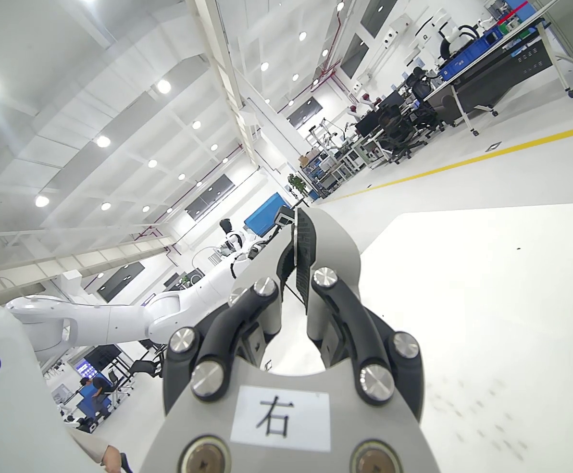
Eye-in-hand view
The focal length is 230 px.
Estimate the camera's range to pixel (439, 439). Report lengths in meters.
around 0.23 m
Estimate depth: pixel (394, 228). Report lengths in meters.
around 0.69 m
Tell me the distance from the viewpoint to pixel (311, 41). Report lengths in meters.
around 5.31 m
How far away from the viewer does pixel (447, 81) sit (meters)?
around 2.76 m
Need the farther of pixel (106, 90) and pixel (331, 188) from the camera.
pixel (331, 188)
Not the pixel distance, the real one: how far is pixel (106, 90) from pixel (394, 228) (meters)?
around 3.78 m
